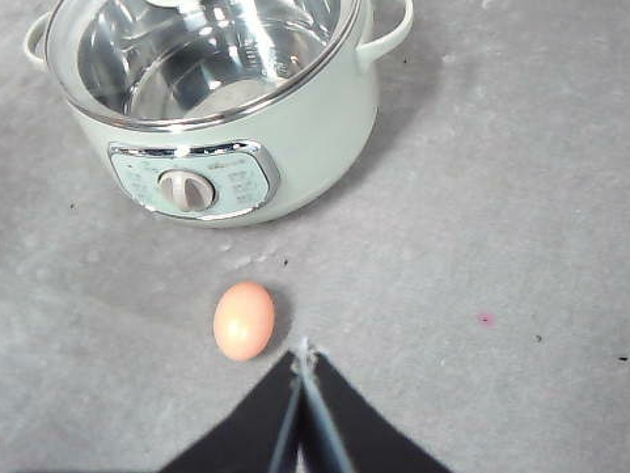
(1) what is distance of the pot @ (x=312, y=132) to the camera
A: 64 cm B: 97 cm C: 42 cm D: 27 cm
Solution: C
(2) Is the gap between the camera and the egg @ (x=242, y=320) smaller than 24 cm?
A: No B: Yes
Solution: A
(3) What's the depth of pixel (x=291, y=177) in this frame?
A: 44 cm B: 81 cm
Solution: A
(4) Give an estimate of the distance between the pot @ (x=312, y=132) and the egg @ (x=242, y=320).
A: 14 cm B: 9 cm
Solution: A
